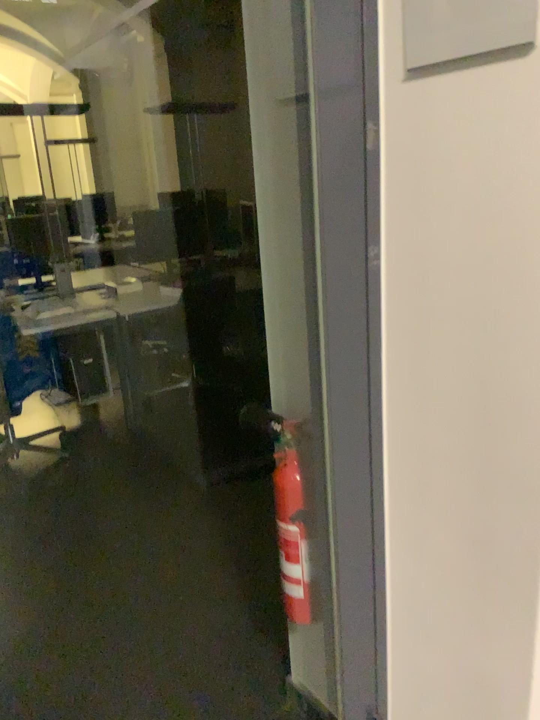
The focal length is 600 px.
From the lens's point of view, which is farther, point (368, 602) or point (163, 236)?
point (163, 236)

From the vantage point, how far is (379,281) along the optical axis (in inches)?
41.2

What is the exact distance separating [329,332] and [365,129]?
0.34 metres

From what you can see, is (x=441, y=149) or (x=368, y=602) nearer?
(x=441, y=149)

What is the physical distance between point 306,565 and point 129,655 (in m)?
0.94

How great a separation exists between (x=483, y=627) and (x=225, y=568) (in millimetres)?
1434

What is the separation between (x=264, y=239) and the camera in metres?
1.40

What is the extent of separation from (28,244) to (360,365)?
3767 millimetres

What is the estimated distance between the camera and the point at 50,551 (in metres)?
2.49

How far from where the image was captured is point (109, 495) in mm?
2920

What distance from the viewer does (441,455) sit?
1.03 m

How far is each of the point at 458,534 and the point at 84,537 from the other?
196 centimetres

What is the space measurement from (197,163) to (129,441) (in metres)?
2.23

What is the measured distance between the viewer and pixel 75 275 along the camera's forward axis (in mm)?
4191

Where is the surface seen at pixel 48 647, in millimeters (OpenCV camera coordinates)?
(-731, 976, 1979)

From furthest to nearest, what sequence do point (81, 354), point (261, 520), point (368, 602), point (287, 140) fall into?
point (81, 354), point (261, 520), point (368, 602), point (287, 140)

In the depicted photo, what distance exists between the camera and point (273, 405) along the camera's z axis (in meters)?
1.45

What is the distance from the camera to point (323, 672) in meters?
1.52

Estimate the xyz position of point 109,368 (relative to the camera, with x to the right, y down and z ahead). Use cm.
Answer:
(-98, 10, 369)

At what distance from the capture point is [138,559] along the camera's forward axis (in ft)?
7.87

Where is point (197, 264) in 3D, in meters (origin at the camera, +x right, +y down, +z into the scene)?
(-0.52, -0.64, 4.35)

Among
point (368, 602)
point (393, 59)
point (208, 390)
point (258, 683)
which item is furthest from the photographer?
point (208, 390)

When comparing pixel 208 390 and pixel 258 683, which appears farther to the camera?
pixel 208 390
